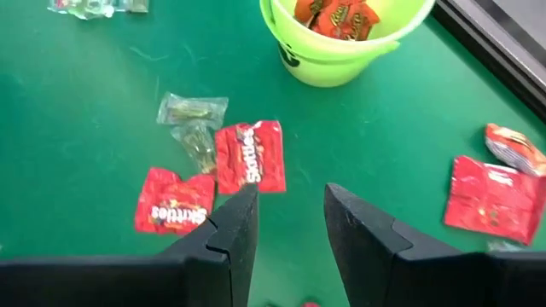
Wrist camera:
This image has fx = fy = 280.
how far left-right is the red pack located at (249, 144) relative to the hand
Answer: Should be 0.034 metres to the left.
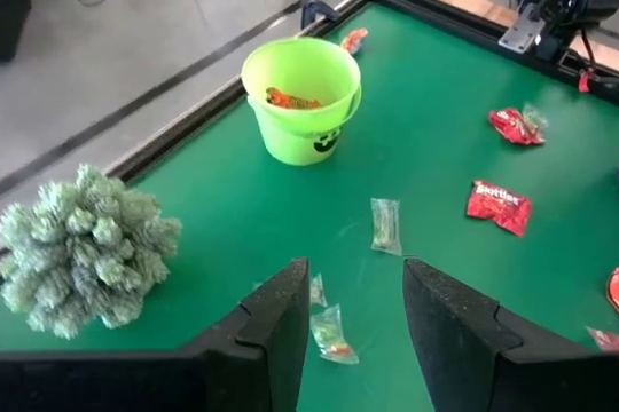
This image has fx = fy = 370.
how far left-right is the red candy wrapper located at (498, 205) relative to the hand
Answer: Should be 0.222 metres to the right.
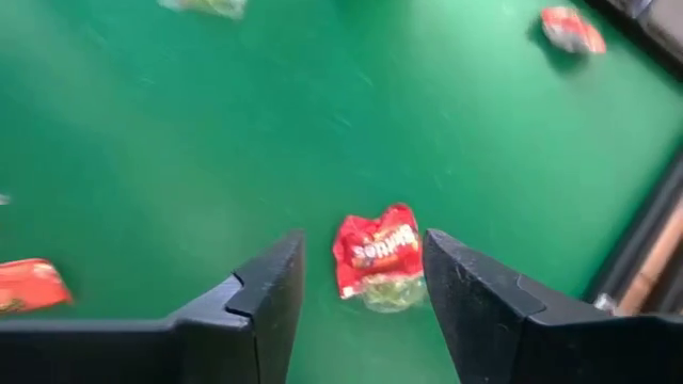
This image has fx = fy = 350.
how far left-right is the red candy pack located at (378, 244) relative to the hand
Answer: Should be 0.023 metres to the right.
